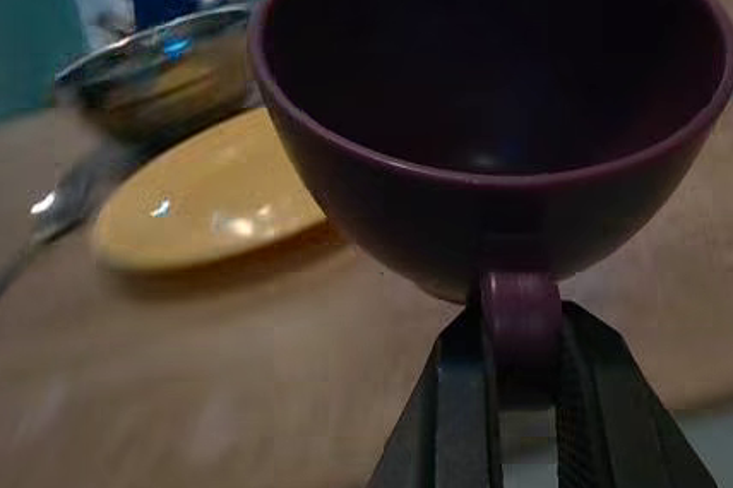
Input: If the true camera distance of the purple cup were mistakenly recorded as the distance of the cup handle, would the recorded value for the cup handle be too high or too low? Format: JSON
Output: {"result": "too high"}
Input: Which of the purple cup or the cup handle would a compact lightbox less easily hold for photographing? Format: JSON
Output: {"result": "the purple cup"}
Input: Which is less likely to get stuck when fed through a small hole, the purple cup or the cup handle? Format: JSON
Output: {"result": "the cup handle"}
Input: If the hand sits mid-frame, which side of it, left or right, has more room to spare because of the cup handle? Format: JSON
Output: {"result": "left"}
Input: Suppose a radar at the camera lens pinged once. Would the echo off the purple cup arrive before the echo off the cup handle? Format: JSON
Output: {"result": "no"}
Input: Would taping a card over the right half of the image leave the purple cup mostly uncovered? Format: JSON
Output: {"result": "no"}
